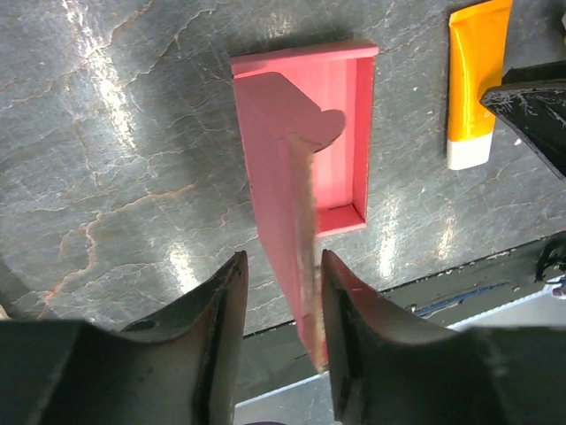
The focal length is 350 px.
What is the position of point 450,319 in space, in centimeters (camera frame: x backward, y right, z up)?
(-45.6, 21.4, -14.0)

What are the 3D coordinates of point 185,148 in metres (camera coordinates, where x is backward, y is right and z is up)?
(-0.220, -0.066, 0.041)

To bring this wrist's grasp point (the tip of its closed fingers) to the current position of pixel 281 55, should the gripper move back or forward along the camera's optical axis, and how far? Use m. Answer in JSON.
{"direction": "forward", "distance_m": 0.037}

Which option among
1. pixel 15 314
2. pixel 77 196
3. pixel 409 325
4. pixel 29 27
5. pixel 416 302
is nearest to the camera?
pixel 409 325

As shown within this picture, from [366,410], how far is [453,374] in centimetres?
3.7

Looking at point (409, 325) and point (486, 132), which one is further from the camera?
point (486, 132)

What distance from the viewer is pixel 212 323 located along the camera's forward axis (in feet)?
0.25

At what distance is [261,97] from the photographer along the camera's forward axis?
161mm

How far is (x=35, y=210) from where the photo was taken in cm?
21.3

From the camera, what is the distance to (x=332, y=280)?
11.0cm

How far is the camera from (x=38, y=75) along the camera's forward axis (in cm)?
17.5

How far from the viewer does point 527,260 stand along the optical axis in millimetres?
439

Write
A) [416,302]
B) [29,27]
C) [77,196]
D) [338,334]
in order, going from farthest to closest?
[416,302] > [77,196] > [29,27] > [338,334]

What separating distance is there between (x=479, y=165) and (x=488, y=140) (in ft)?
0.16

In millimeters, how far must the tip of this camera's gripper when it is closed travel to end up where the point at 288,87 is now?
81

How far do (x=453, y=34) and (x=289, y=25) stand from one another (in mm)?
111

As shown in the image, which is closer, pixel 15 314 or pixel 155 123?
pixel 155 123

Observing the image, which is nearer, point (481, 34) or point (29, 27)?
point (29, 27)

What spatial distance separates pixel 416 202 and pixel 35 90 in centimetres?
28.8

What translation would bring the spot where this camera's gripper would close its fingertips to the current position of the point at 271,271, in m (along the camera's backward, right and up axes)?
(-0.159, -0.013, -0.032)

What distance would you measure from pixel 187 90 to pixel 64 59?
0.203 ft

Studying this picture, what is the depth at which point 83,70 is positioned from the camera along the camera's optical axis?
0.18 metres

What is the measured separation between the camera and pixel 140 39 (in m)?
0.18

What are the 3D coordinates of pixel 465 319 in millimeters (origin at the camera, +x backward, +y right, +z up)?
(-470, 242, -145)

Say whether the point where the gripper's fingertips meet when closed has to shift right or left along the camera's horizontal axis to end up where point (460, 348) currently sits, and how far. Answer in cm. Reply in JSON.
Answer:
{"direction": "right", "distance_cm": 2.2}

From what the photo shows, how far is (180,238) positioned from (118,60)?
12.6 cm

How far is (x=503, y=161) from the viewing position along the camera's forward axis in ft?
1.05
